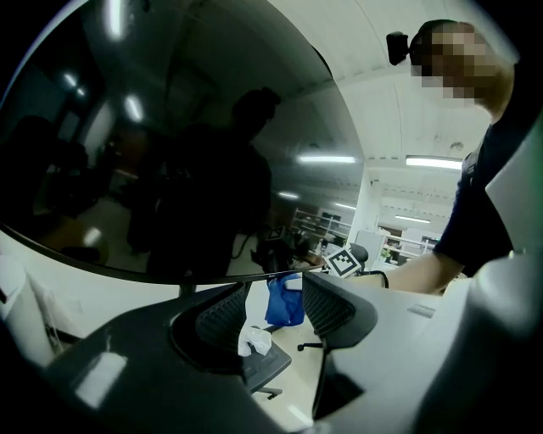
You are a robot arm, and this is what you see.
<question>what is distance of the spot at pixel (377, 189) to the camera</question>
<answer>~272.3 cm.</answer>
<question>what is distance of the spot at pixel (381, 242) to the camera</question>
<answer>~197.6 cm.</answer>
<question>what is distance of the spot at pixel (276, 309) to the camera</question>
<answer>~24.6 cm.</answer>
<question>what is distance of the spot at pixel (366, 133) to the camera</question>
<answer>~159.4 cm.</answer>
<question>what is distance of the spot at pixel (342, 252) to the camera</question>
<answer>~29.4 cm.</answer>
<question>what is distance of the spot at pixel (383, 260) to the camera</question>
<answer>~158.5 cm.</answer>
